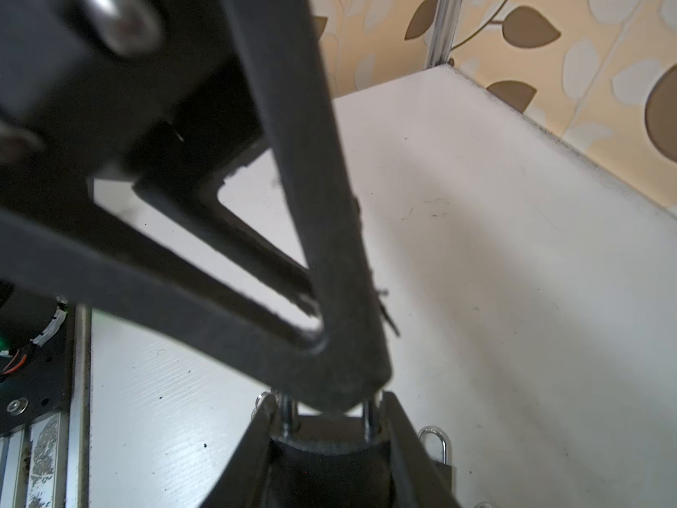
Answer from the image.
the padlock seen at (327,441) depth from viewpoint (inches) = 2.9
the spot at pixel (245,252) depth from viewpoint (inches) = 3.6
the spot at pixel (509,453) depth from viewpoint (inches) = 9.9
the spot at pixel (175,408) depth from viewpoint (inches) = 10.6
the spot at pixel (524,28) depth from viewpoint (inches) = 19.3
